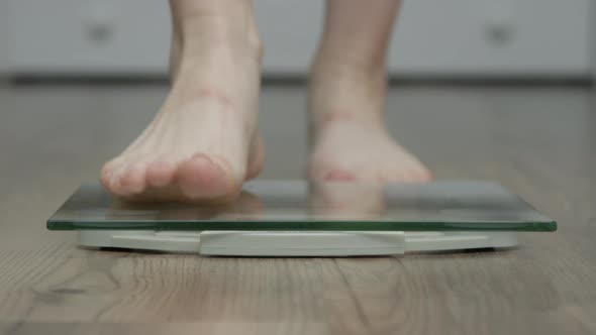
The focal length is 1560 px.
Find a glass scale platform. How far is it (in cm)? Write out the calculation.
Pixel: (310, 221)
Edges: (47, 225), (553, 221)
Apparent size = sqrt((553 - 47)**2 + (225 - 221)**2) = 506 px
True size ~ 30.3 cm
Distance = focal length * true size / apparent size = 1560 * 30.3 / 506 = 93.4 cm
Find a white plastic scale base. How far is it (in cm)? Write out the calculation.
Pixel: (294, 242)
Edges: (79, 242), (515, 242)
Apparent size = 515 - 79 = 436 px
True size ~ 25.8 cm
Distance = focal length * true size / apparent size = 1560 * 25.8 / 436 = 92.3 cm
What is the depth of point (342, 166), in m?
1.169
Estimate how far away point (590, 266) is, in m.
0.911
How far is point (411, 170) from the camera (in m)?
1.160
